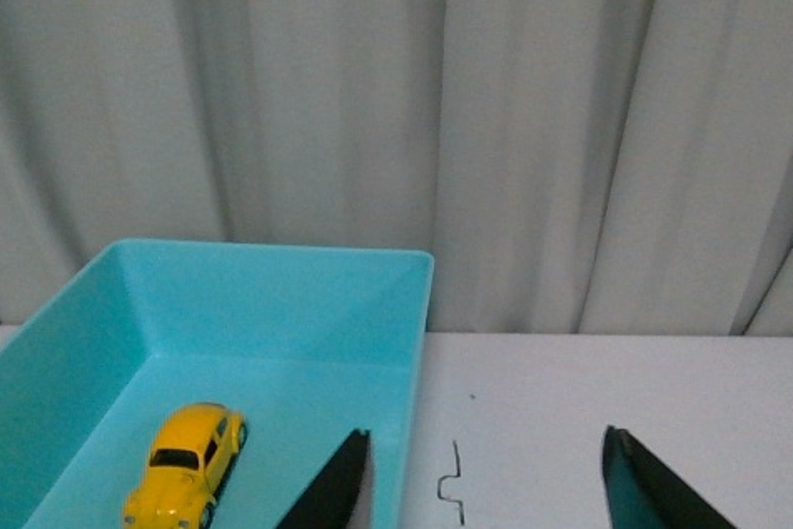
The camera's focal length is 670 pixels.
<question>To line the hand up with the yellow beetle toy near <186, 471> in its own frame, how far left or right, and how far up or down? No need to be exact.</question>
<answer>left 14 centimetres, down 21 centimetres</answer>
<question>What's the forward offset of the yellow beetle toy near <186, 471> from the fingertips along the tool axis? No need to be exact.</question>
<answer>20 centimetres</answer>
